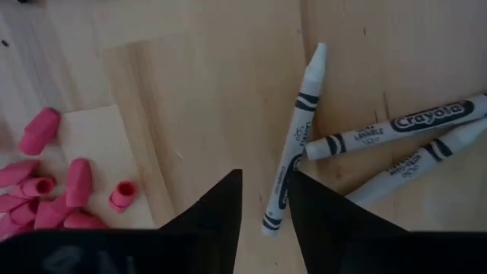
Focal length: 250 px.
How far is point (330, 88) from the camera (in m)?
0.11
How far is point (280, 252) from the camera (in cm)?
13.3
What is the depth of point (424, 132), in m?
0.10
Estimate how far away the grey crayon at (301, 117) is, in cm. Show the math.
Real size ≈ 9.3 cm
Edge pixels: (269, 234), (323, 43)
Size in pixels = √((323 − 269)² + (234 − 43)²) = 198 px
Distance = focal length × real size ÷ size in pixels = 250 × 9.3 ÷ 198 = 11.7 cm
